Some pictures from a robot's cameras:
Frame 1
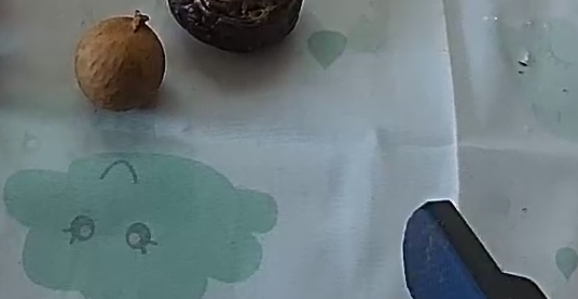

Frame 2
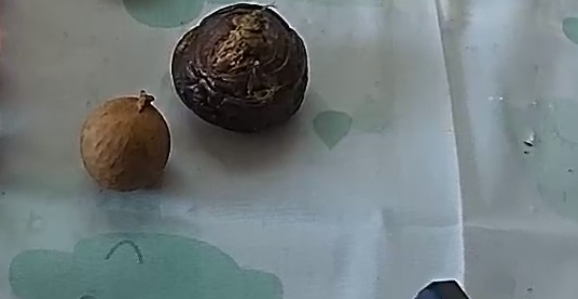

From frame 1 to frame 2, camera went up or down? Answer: up
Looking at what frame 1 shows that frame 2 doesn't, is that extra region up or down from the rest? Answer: down
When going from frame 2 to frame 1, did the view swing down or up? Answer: down
